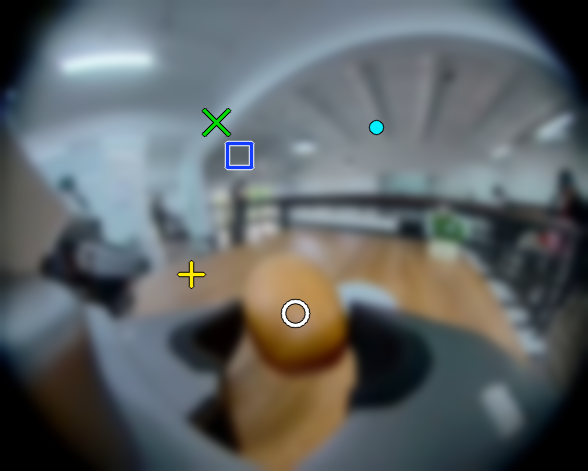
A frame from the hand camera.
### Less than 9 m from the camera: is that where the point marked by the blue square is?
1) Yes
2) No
1

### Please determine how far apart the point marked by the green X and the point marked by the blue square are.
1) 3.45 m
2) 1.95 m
1

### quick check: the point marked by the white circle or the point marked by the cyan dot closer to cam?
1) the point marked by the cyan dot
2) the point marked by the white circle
2

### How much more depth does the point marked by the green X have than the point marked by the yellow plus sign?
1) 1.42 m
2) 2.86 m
1

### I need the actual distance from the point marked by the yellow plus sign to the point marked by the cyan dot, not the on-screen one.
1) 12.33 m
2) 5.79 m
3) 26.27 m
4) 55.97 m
2

